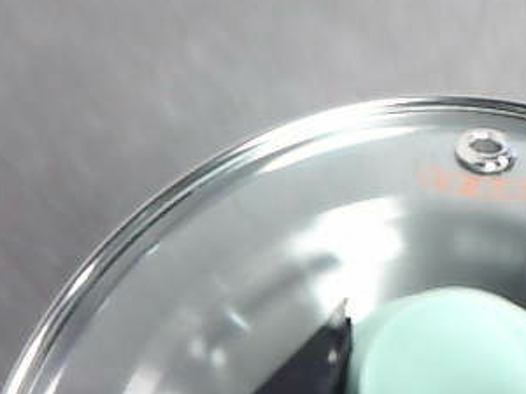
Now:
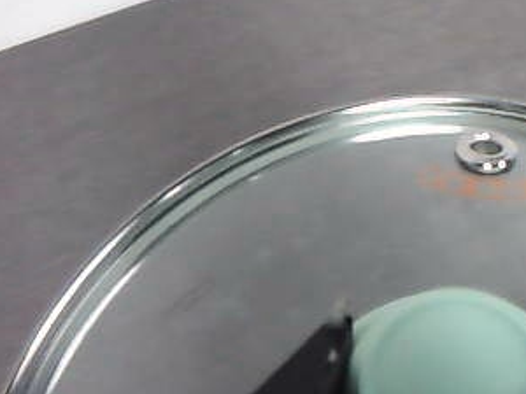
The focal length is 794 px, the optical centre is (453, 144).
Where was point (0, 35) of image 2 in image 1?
out of view
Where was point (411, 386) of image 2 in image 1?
moved
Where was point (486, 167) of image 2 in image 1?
moved
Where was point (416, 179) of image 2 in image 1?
moved
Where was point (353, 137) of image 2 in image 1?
moved
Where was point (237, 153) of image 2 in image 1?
moved
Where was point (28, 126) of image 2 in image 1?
out of view
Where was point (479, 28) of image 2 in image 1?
out of view
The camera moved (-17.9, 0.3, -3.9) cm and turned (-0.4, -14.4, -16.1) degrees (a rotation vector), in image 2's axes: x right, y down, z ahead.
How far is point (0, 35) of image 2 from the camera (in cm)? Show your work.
In image 1: out of view, so can't triangulate
Estimated depth ~ 48.3 cm
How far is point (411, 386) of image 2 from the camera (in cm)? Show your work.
In image 1: it moved, so can't triangulate
Estimated depth ~ 10.5 cm
